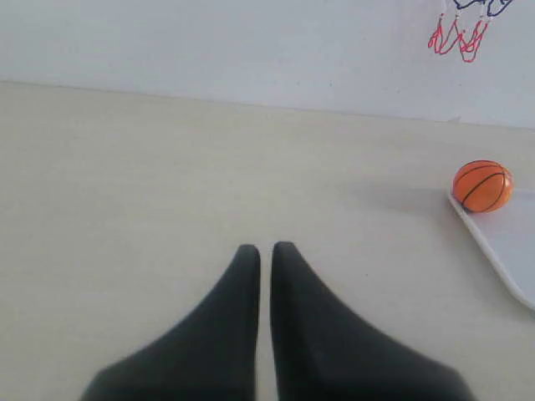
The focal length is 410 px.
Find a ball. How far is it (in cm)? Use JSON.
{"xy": [482, 186], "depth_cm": 44.9}
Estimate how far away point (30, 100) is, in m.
0.613
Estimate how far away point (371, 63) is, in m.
0.644
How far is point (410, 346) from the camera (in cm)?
31.9
